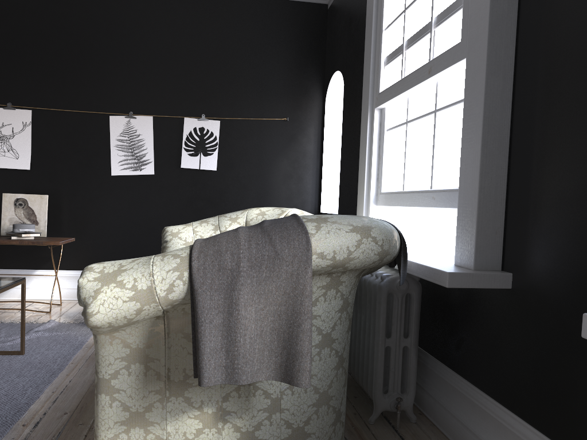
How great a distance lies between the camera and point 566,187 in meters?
1.87

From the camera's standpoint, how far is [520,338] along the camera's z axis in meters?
2.11

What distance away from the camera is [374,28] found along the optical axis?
379cm

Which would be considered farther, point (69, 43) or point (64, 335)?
point (69, 43)

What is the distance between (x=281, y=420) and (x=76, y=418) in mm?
1341

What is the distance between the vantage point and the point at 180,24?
5.70 metres

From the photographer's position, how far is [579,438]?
176 cm

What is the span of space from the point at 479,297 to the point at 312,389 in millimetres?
988

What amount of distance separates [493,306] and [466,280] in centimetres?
28

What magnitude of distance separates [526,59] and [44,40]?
16.9 ft

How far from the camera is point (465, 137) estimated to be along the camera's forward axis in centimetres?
234

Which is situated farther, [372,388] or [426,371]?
[426,371]

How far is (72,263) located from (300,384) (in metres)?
4.70

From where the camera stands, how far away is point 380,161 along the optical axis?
3763mm

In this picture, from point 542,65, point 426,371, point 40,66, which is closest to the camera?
point 542,65

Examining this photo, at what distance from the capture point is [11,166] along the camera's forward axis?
5.48m

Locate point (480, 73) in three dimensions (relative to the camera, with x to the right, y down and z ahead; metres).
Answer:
(0.82, -0.69, 2.23)

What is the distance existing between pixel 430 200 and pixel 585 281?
3.95 ft

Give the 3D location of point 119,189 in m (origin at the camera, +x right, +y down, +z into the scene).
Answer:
(-1.95, -0.45, 5.70)

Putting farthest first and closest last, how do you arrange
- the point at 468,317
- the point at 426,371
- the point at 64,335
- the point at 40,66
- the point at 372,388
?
the point at 40,66
the point at 64,335
the point at 426,371
the point at 372,388
the point at 468,317

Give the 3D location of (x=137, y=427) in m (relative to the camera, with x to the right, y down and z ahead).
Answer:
(-0.56, 0.71, 1.83)

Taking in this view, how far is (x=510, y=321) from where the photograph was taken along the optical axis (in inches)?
86.0
